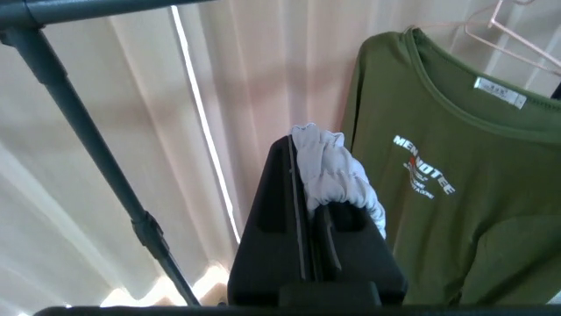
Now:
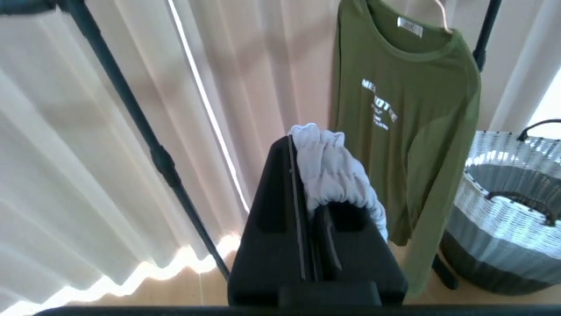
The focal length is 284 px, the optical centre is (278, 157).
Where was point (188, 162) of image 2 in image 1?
[178, 193]
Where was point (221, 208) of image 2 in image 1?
[210, 240]
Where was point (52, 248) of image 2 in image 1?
[5, 276]
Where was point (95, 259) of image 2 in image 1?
[58, 287]
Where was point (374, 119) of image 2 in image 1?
[413, 184]
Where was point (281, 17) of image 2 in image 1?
[308, 45]
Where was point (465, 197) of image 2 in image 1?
hidden
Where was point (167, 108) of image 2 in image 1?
[160, 134]
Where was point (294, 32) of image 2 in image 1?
[321, 63]
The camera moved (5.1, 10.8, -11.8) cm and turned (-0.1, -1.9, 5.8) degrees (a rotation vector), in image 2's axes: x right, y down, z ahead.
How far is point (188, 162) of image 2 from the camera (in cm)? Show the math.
Match in image 1: (178, 193)
Lens distortion: small
Corrected for the turn = (178, 193) rotated by (0.1, 1.9, -5.8) degrees = (193, 201)
Parallax in y = 201 − 162 = 39 px
Pixels from centre = 201 − 157 = 44 px
Depth = (focal length × move down − pixels from centre × move ahead) / parallax = (284 × 10.8 − 44 × (-11.8)) / 39 = (3067.2 − (-519.2)) / 39 = 3586.4 / 39 = 92.0 cm
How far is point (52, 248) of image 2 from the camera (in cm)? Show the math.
Match in image 1: (5, 276)
Lens distortion: too large to triangulate
Estimated depth ≈ 94.7 cm
